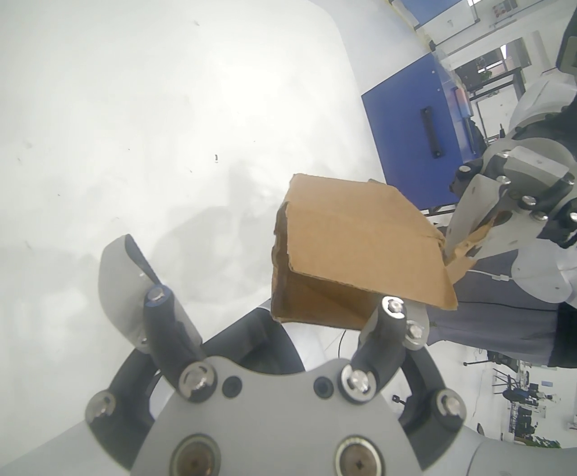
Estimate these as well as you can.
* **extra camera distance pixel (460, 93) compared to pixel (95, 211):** 637 mm
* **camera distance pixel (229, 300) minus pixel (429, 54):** -250 mm
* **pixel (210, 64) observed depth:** 305 mm
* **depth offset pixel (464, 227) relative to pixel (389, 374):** 75 mm
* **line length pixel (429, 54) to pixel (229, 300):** 773 mm
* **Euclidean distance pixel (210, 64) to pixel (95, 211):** 263 mm
